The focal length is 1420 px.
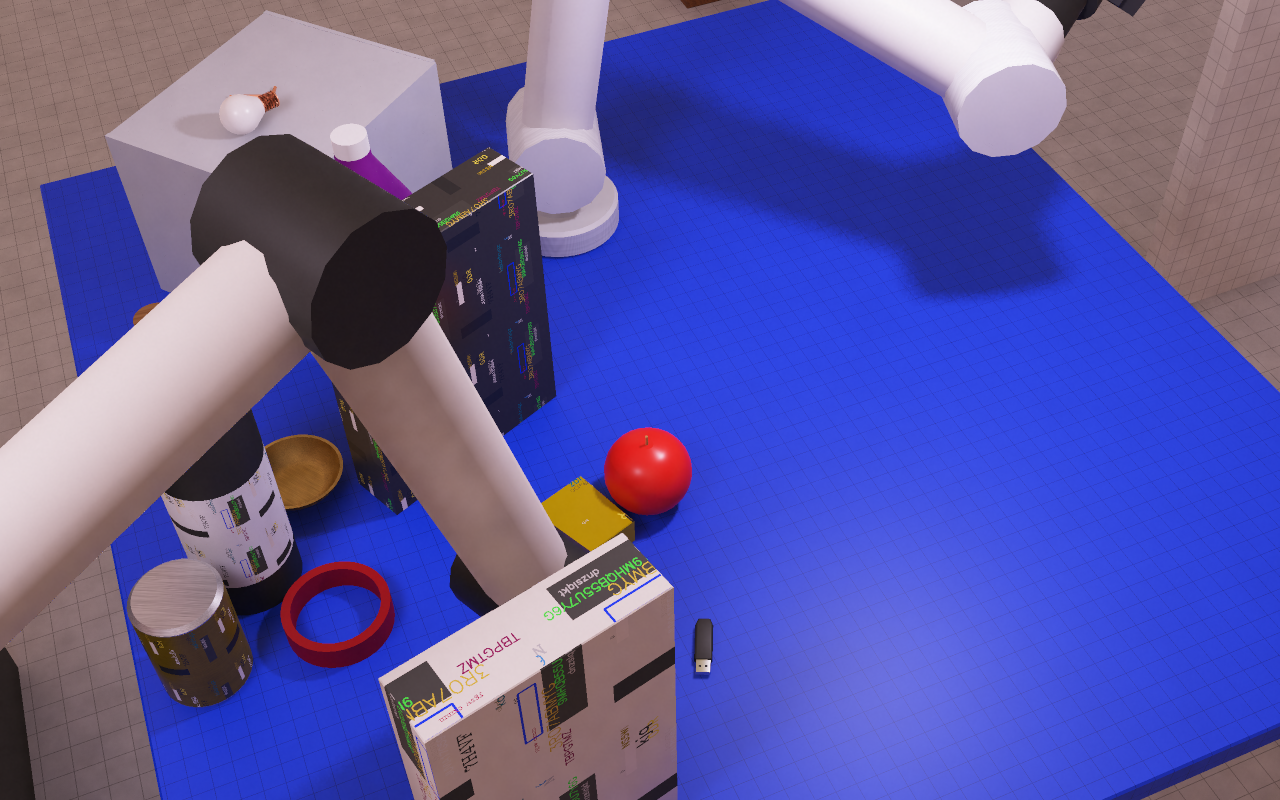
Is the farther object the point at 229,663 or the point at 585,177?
the point at 585,177

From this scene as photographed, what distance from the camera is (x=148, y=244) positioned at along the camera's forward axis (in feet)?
4.79

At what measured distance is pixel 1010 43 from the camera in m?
1.24

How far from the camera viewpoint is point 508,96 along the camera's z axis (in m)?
1.73

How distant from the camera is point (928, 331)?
56.40 inches

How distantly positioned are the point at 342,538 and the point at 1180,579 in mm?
733

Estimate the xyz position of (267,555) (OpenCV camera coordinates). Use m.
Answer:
(-0.310, 0.129, 1.180)

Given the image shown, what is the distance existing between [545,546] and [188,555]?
0.38m

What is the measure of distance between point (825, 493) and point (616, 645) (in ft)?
1.53

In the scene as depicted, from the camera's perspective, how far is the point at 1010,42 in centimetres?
123.6

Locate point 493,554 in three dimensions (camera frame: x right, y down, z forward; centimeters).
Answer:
(-9.6, 10.1, 92.7)

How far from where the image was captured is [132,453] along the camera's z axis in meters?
0.64

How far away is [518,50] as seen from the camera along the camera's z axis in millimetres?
3316

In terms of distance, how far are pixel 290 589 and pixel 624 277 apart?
0.50 meters

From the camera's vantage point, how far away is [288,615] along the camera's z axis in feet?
3.90

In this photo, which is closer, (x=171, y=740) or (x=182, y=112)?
(x=171, y=740)
